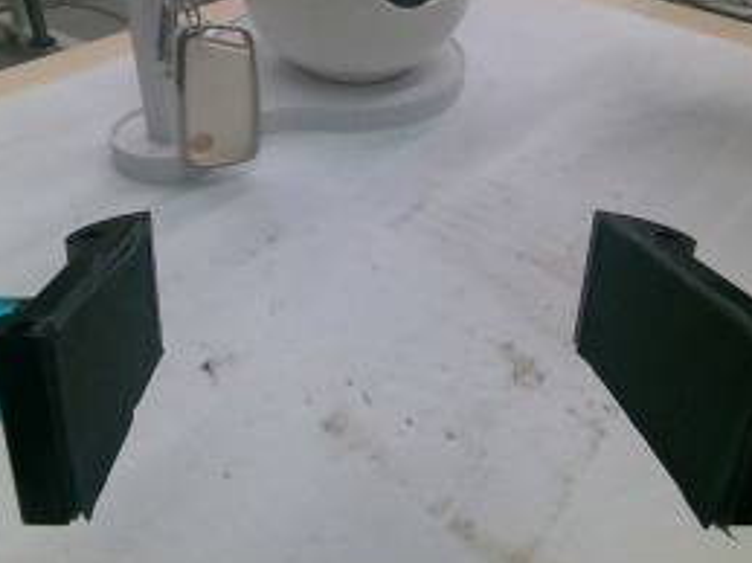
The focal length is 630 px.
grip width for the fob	1.3 inches
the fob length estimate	2.4 inches
